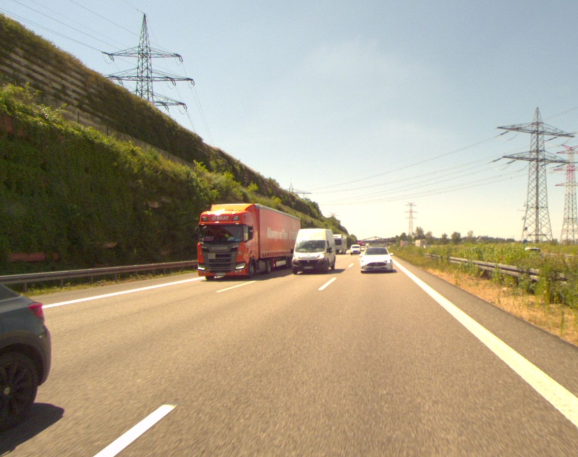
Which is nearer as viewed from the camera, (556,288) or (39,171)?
(556,288)

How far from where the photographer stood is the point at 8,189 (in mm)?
23930

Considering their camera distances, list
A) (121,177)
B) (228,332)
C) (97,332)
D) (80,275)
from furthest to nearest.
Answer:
(121,177)
(80,275)
(97,332)
(228,332)

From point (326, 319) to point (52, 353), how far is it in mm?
6087

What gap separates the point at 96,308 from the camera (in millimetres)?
14431

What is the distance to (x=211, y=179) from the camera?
51.1 meters

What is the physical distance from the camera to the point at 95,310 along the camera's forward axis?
14.2 meters

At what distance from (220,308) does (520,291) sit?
8506mm

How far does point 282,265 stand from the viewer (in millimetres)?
31044

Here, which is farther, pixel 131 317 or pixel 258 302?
pixel 258 302

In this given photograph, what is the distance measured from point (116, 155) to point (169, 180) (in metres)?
7.38

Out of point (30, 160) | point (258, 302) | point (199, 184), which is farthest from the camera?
point (199, 184)

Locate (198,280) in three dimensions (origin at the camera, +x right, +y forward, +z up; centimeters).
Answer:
(-448, 2519, -282)

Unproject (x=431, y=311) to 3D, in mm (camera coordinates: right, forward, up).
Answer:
(3532, 10379, -2022)

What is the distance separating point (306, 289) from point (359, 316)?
7399 millimetres

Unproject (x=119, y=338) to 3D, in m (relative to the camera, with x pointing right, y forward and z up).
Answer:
(-3.11, 9.30, -2.14)

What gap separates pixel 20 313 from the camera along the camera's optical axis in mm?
4820

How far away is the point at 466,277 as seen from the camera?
61.7 ft

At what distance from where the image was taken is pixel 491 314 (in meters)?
9.36

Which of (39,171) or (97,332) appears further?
(39,171)

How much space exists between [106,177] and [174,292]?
50.7 feet

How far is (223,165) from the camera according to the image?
239 feet

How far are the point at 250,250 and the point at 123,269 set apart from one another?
6.60 metres
